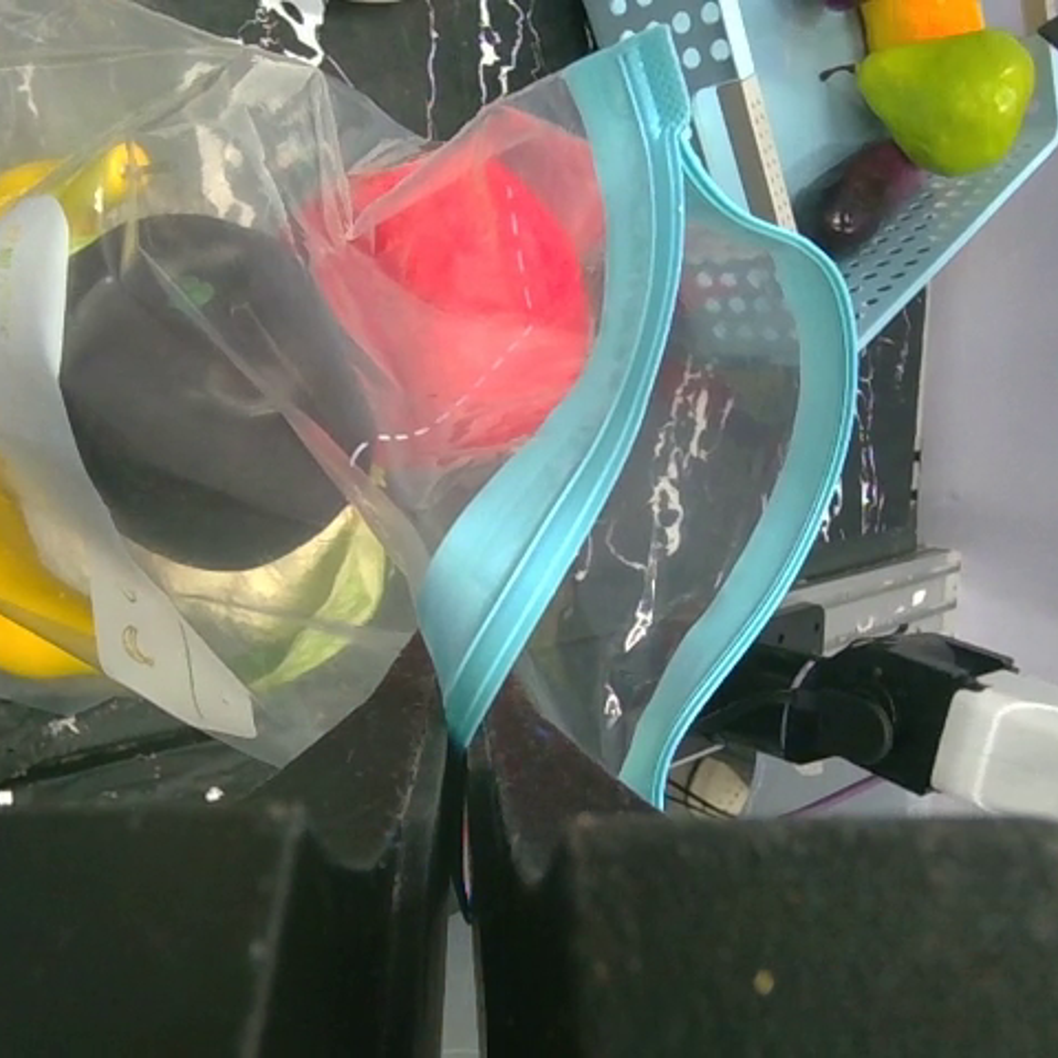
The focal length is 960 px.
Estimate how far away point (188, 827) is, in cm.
3.3
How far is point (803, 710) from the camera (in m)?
0.48
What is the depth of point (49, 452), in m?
0.20
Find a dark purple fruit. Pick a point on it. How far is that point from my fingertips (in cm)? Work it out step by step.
Where the fingertips would meet: at (455, 651), depth ≈ 14.9 cm
Dark purple fruit: at (860, 192), depth ≈ 52.8 cm
Forward = object depth - fingertip depth = 52.8 - 14.9 = 37.9 cm
Right of the fingertips ≈ 22.0 cm
Down from the fingertips ≈ -21.0 cm
Distance = sqrt(forward^2 + right^2 + down^2) = sqrt(37.9^2 + 22.0^2 + (-21.0)^2) = 48.6 cm
